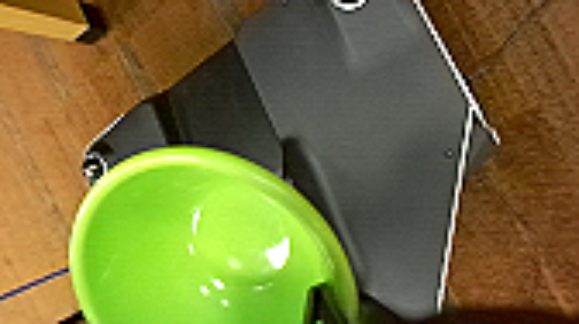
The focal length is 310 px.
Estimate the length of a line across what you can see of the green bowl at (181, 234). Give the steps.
Actual size ≈ 10.7 cm
Opposite edges: (74, 234), (336, 234)
Size in the image = 336 - 74 = 262 px
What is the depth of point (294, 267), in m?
0.141
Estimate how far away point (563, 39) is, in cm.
55.4
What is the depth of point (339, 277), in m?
0.119
